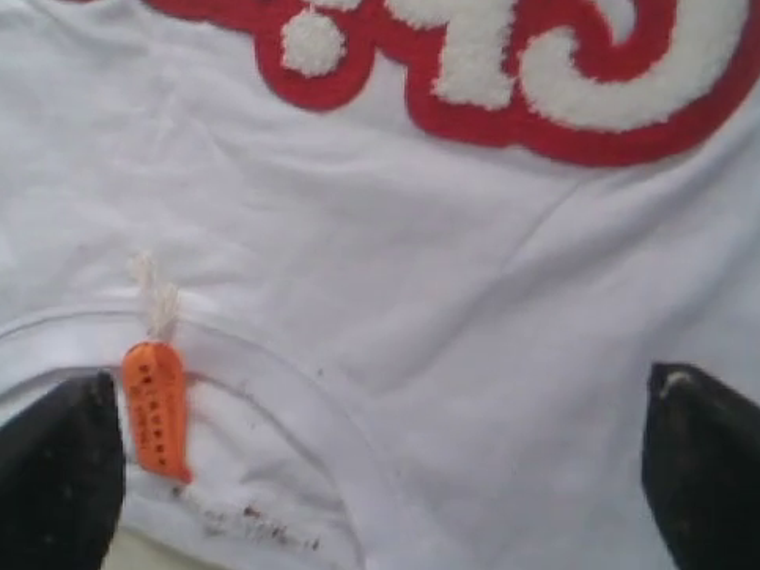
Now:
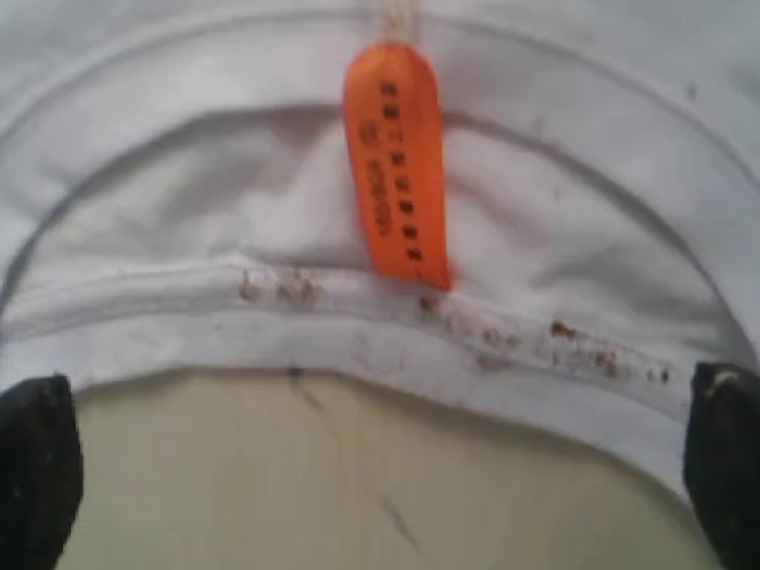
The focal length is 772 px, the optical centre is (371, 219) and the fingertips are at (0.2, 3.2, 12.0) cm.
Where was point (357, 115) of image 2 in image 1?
[128, 382]
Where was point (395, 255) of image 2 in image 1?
[152, 461]
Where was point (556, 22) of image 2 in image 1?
[248, 328]
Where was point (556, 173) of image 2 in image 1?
[253, 414]
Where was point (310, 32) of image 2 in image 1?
[120, 322]
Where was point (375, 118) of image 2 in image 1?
[137, 384]
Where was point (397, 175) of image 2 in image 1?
[153, 414]
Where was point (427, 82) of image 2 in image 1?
[171, 362]
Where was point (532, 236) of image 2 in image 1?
[239, 451]
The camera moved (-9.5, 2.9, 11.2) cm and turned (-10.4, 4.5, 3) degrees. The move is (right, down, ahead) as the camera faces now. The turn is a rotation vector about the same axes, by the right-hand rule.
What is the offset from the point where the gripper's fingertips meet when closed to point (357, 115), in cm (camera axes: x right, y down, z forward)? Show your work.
In image 1: (128, 382)
Lens distortion: small
Without the rotation = (128, 382) rotated by (10.4, -4.5, -3) degrees = (71, 256)
Disparity in x = 71 − 357 = -286 px
Pixels from centre = 71 − 371 = -300 px
Depth = (focal length × move right − pixels from centre × move ahead) ÷ disparity = (772 × (-9.5) − (-300) × 11.2) ÷ (-286) = (-7334 − (-3360)) ÷ (-286) = -3974 ÷ (-286) = 13.9 cm
Right of the camera = (x − centre x) × depth ÷ focal length = (357 − 371) × 13.9 ÷ 772 = -0.3 cm
Down from the camera = (y − centre y) × depth ÷ focal length = (115 − 219) × 13.9 ÷ 772 = -1.9 cm
From the fingertips = (right, down, depth) − fingertips = (-0.3, -1.9, 13.9) − (0.2, 3.2, 12.0) = (-0.5, -5.1, 1.9) cm
Between the fingers? no
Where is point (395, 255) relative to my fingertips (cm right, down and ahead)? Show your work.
In image 1: (152, 461)
Lens distortion: small
Without the rotation = (152, 461) rotated by (10.4, -4.5, -3) degrees = (104, 330)
Disparity in x = 104 − 395 = -291 px
Pixels from centre = 104 − 371 = -267 px
Depth = (focal length × move right − pixels from centre × move ahead) ÷ disparity = (772 × (-9.5) − (-267) × 11.2) ÷ (-291) = (-7334 − (-2990.4)) ÷ (-291) = -4343.6 ÷ (-291) = 14.9 cm
Right of the camera = (x − centre x) × depth ÷ focal length = (395 − 371) × 14.9 ÷ 772 = 0.5 cm
Down from the camera = (y − centre y) × depth ÷ focal length = (255 − 219) × 14.9 ÷ 772 = 0.7 cm
From the fingertips = (right, down, depth) − fingertips = (0.5, 0.7, 14.9) − (0.2, 3.2, 12.0) = (0.3, -2.5, 2.9) cm
Between the fingers? no
